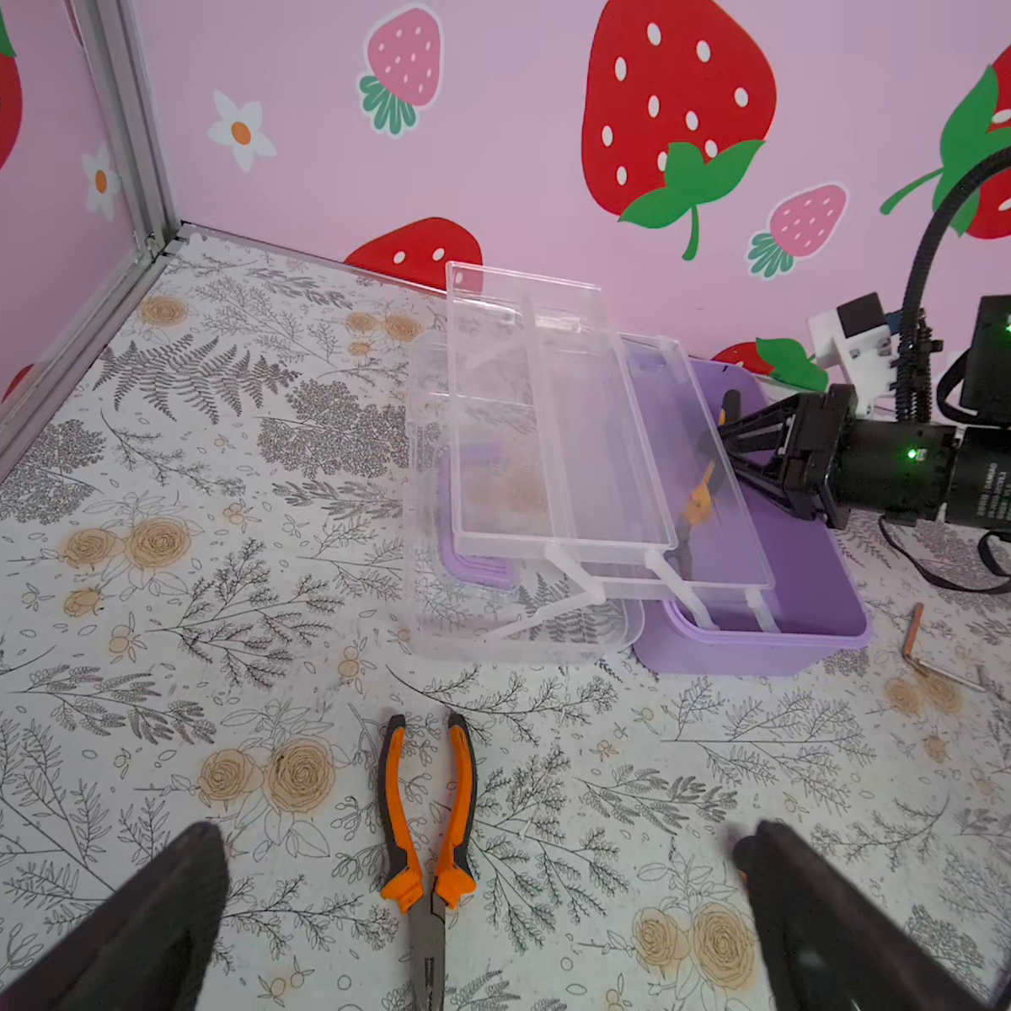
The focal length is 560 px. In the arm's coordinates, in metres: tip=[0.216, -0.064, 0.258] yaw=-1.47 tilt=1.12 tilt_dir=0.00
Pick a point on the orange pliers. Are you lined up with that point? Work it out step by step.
Orange pliers: pixel (454, 879)
Going straight down, the gripper lands at: (381, 947)
Gap right in the picture ≈ 0.034 m
Gap up in the picture ≈ 0.028 m
Picture right, in the arm's axes = (cos(yaw), sin(yaw)) = (cos(-1.47), sin(-1.47)) = (0.101, -0.995)
Picture up, in the arm's axes = (-sin(yaw), cos(yaw)) = (0.995, 0.101)
Move = gap right · picture right + gap up · picture up = 0.034 · (0.101, -0.995) + 0.028 · (0.995, 0.101) = (0.031, -0.031) m
New position = tip + move = (0.216, -0.064) + (0.031, -0.031) = (0.247, -0.095) m
Distance to move = √(0.031² + (-0.031)²) = 0.044 m
Lined up (within 0.02 m)? 0.044 ≥ 0.02, so no
